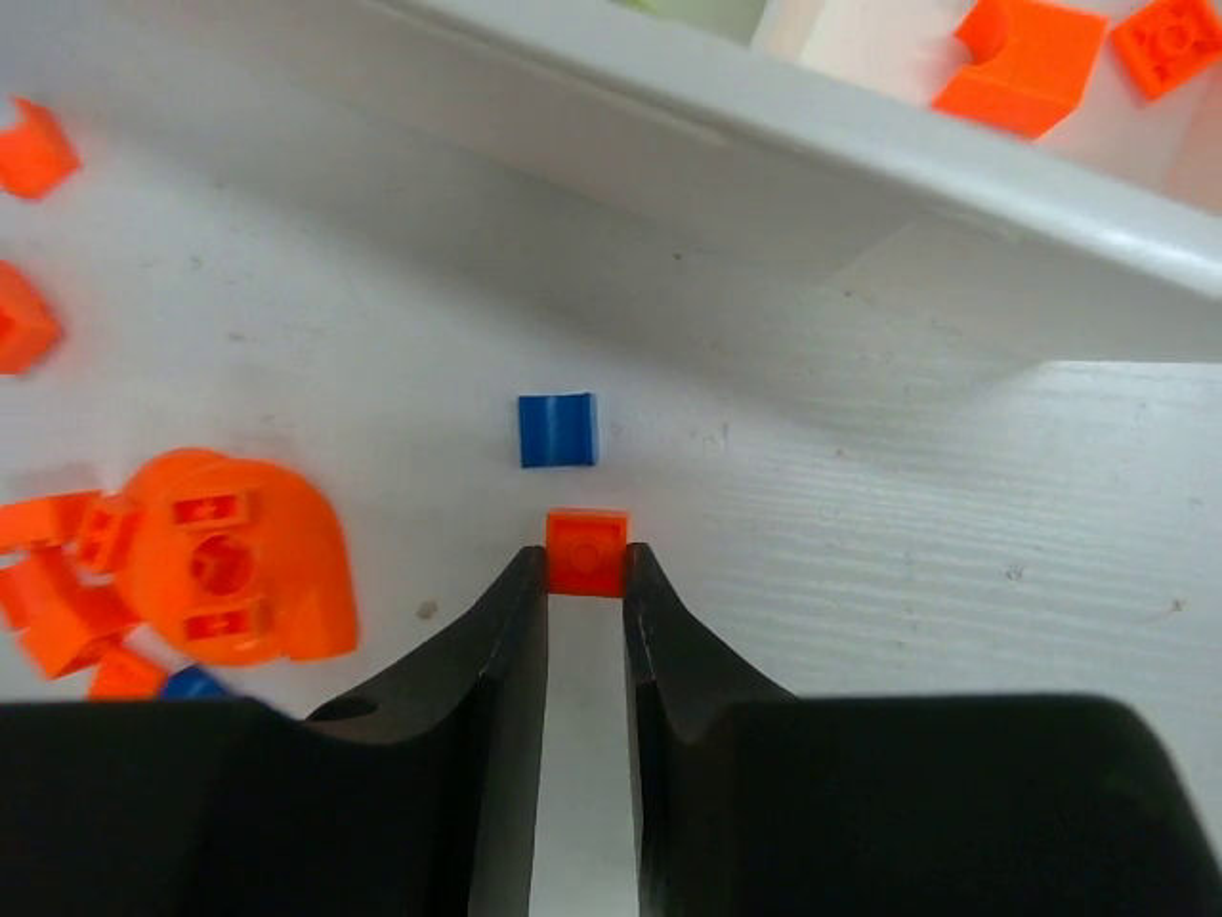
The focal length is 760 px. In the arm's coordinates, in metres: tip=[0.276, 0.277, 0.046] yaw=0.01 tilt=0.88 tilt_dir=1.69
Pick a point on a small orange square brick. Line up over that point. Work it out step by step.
Small orange square brick: at (587, 551)
Spot straight below the gripper: (588, 561)
Error right in the picture ≈ 0.000 m
Error up in the picture ≈ 0.002 m
Picture right, in the arm's axes = (cos(yaw), sin(yaw)) = (cos(0.01), sin(0.01)) = (1.000, 0.010)
Picture up, in the arm's axes = (-sin(yaw), cos(yaw)) = (-0.010, 1.000)
Move = error right * picture right + error up * picture up = 0.000 * (1.000, 0.010) + 0.002 * (-0.010, 1.000) = (0.000, 0.002) m
New position = tip + move = (0.276, 0.277) + (0.000, 0.002) = (0.276, 0.279) m
Distance to move = sqrt(0.000^2 + 0.002^2) = 0.002 m
Lined up before moving (within 0.02 m)? 0.002 < 0.02, so yes
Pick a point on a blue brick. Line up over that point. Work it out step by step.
Blue brick: at (556, 430)
Spot straight below the gripper: (588, 561)
Error right in the picture ≈ -0.009 m
Error up in the picture ≈ 0.027 m
Picture right, in the arm's axes = (cos(yaw), sin(yaw)) = (cos(0.01), sin(0.01)) = (1.000, 0.010)
Picture up, in the arm's axes = (-sin(yaw), cos(yaw)) = (-0.010, 1.000)
Move = error right * picture right + error up * picture up = -0.009 * (1.000, 0.010) + 0.027 * (-0.010, 1.000) = (-0.009, 0.027) m
New position = tip + move = (0.276, 0.277) + (-0.009, 0.027) = (0.267, 0.304) m
Distance to move = sqrt((-0.009)^2 + 0.027^2) = 0.028 m
Lined up before moving (within 0.02 m)? 0.028 >= 0.02, so no
